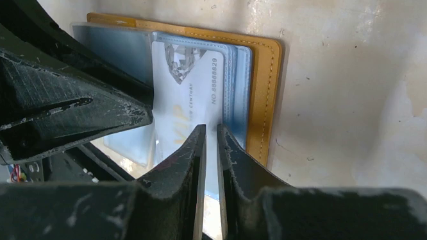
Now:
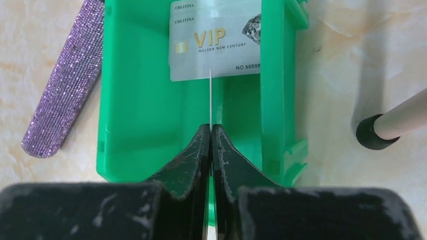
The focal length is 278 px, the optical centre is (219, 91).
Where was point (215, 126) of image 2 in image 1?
on the gripper
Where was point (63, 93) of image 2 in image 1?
out of view
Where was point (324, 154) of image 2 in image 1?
out of view
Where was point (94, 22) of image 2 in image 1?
out of view
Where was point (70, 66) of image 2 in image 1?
out of view
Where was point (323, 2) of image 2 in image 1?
out of view
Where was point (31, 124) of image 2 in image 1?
out of view
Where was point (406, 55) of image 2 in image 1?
out of view
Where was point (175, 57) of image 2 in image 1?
out of view
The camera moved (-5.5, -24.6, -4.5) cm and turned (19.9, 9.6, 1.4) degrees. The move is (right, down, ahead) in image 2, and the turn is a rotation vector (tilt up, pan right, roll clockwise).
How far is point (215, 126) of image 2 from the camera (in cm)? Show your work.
Same point in image 1: it moves with the camera, so can't triangulate
Estimated depth ≈ 13.9 cm
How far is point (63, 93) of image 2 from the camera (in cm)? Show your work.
Same point in image 1: out of view, so can't triangulate
Estimated depth ≈ 26.8 cm
